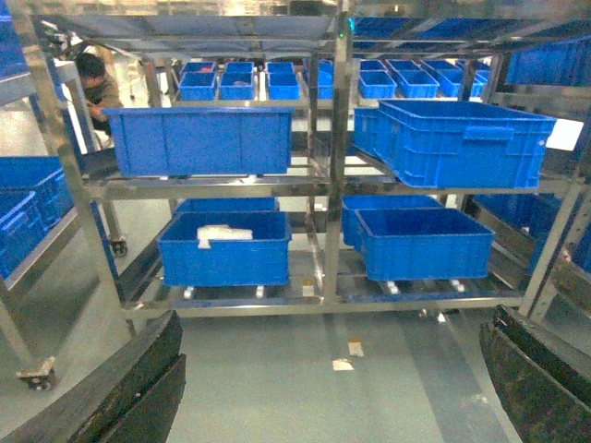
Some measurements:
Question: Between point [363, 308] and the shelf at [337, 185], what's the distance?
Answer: ~45.9 centimetres

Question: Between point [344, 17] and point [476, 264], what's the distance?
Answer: ~91.0 centimetres

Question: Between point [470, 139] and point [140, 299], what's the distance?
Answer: ~115.0 centimetres

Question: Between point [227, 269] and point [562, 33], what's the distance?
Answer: ~117.8 centimetres

